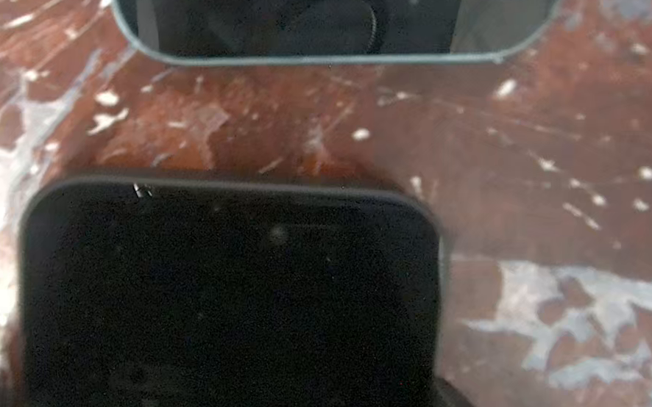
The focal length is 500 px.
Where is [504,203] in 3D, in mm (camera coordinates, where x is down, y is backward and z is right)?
(-1, -102, 30)

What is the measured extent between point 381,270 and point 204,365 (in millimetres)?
34

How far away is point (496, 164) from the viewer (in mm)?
99

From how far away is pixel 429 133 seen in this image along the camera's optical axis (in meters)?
0.094

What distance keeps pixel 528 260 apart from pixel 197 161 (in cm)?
6.3

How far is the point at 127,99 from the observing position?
81 mm

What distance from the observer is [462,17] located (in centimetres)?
8.2

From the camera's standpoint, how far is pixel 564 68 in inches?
3.77

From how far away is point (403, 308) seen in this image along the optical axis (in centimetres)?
9.5

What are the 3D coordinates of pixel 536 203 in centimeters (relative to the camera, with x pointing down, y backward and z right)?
(-0.1, -10.3, 3.6)

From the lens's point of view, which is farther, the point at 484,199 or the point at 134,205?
the point at 484,199

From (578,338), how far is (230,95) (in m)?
0.079

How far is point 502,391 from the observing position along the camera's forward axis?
0.114m

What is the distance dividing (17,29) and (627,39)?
0.105 metres

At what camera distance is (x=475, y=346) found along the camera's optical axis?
0.359 feet

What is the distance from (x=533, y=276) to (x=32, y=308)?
0.299ft

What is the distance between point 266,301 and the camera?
0.089 m

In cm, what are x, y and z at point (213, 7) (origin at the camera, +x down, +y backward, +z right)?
(-2.9, -7.3, -1.7)
